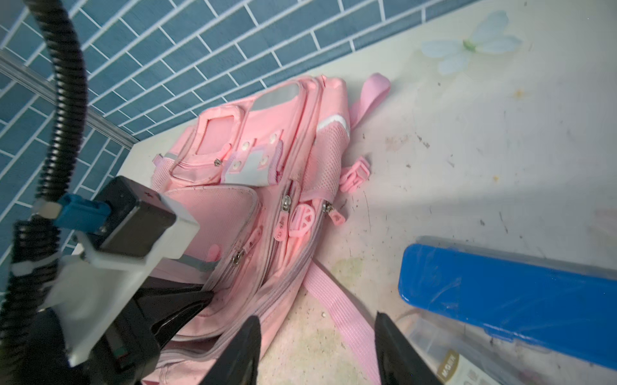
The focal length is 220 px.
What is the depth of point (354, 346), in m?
0.20
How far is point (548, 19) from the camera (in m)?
0.26
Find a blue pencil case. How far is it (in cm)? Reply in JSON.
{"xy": [507, 300], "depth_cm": 15.6}
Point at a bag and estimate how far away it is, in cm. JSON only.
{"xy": [267, 150], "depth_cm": 29.9}
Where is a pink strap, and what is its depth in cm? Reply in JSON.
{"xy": [341, 310], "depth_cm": 21.8}
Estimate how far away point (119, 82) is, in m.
0.56
